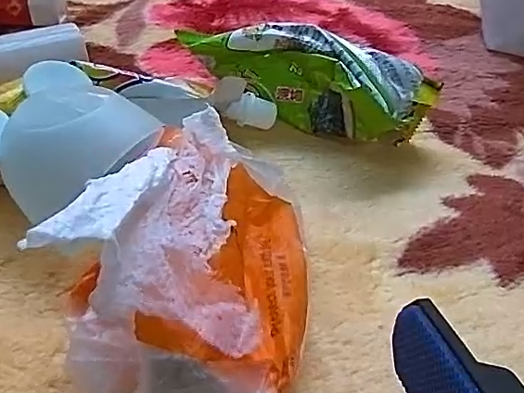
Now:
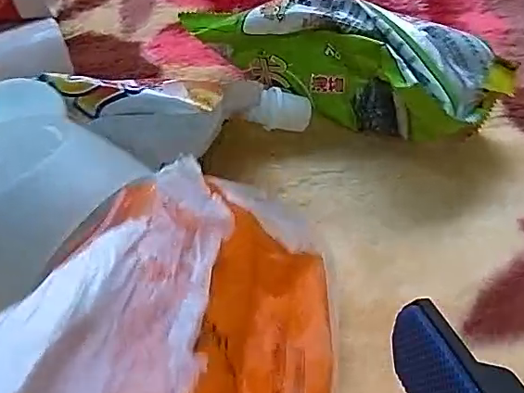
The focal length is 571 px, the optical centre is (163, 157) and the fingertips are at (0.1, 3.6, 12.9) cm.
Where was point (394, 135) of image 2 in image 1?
[341, 136]
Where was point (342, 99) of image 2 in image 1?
[300, 107]
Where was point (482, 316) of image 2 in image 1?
[412, 256]
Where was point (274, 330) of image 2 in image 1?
[261, 245]
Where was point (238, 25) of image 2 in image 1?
[224, 41]
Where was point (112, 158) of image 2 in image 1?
[141, 117]
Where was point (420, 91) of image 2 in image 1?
[364, 94]
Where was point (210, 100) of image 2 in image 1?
[203, 92]
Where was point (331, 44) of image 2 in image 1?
[295, 62]
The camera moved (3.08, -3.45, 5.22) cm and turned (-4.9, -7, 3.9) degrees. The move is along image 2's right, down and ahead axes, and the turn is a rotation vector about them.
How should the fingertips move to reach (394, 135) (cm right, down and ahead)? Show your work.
In image 1: (341, 136)
Lens distortion: noticeable, but triangulation still works here
Corrected for the turn = (341, 136) rotated by (4.9, 7, -3.9) degrees = (419, 69)
Shift in y = 69 - 135 = -66 px
Pixels from centre = 69 - 157 = -88 px
Depth = (focal length * move down - pixels from centre * move ahead) / shift = (571 * (-3.45) - (-88) * 5.22) / (-66) = (-1969.95 - (-459.36)) / (-66) = -1510.59 / (-66) = 22.9 cm
Right of the camera ~ 9.9 cm
Down from the camera ~ -0.9 cm
Offset = (right, down, depth) - fingertips = (9.9, -0.9, 22.9) - (0.1, 3.6, 12.9) = (9.8, -4.5, 10.0) cm
Between the fingers? no
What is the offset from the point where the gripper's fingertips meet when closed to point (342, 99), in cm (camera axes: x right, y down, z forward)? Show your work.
In image 1: (300, 107)
Lens distortion: small
Corrected for the turn = (300, 107) rotated by (4.9, 7, -3.9) degrees = (373, 42)
Shift in y = 42 - 99 = -57 px
Pixels from centre = 42 - 157 = -115 px
Depth = (focal length * move down - pixels from centre * move ahead) / shift = (571 * (-3.45) - (-115) * 5.22) / (-57) = (-1969.95 - (-600.3)) / (-57) = -1369.65 / (-57) = 24.0 cm
Right of the camera ~ 7.8 cm
Down from the camera ~ -2.5 cm
Offset = (right, down, depth) - fingertips = (7.8, -2.5, 24.0) - (0.1, 3.6, 12.9) = (7.7, -6.1, 11.1) cm
Between the fingers? no
